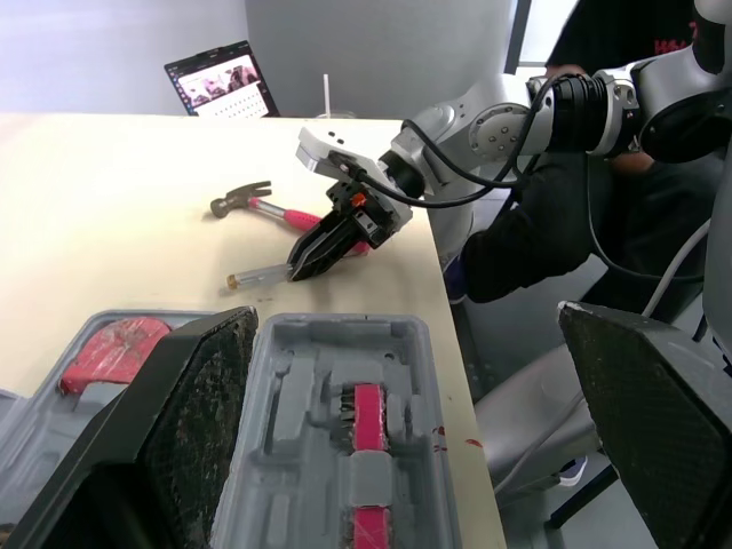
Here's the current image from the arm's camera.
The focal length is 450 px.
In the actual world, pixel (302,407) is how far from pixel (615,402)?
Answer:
Around 8.5 inches.
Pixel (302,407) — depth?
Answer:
Maybe 10.7 inches.
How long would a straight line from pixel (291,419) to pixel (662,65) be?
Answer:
It's about 13.2 inches.
